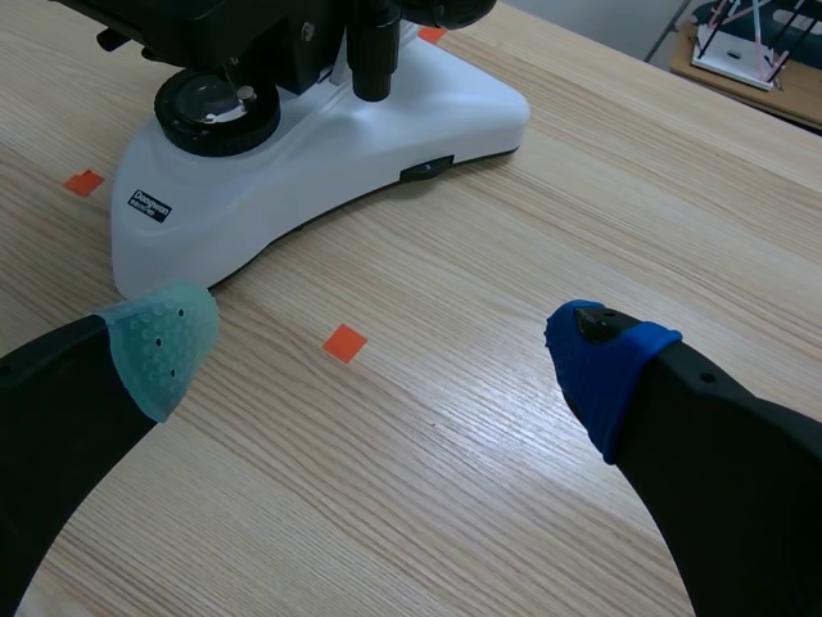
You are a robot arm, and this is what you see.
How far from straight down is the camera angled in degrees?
29
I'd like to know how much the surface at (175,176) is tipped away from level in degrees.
28
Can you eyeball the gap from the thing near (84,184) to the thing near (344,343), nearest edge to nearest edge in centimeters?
20
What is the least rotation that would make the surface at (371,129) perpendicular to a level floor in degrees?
54
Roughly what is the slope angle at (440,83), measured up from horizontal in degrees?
16
